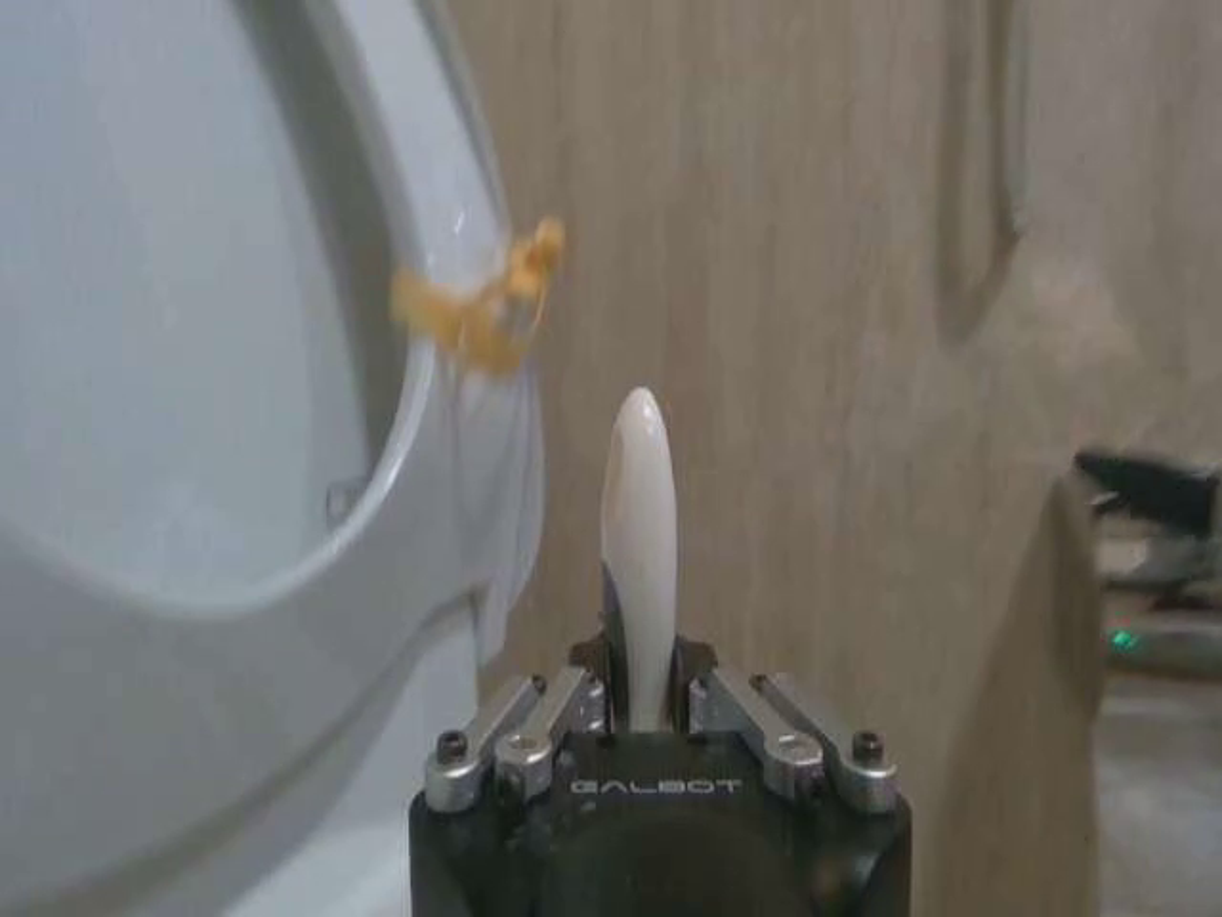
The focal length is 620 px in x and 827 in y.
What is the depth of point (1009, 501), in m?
0.51
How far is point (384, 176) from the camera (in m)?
0.31
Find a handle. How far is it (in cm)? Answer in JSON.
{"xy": [636, 556], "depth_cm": 19.1}
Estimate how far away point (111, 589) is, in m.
0.17
